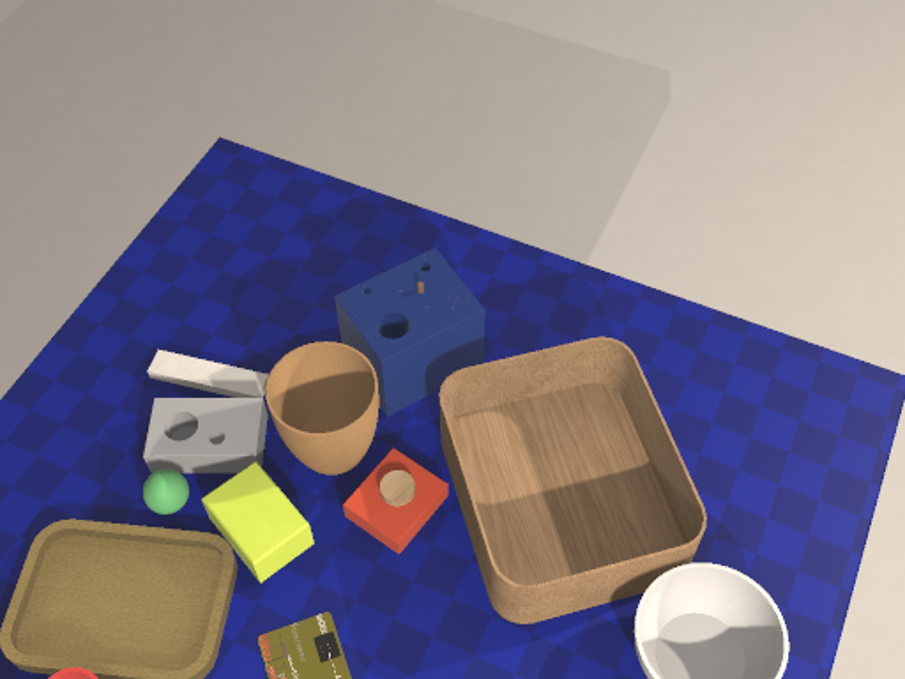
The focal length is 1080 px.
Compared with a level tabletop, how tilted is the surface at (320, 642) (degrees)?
0 deg
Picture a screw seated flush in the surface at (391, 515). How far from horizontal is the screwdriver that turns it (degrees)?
88 deg
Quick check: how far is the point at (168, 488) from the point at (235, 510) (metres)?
0.056 m
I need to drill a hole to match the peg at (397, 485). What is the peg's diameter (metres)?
0.026 m
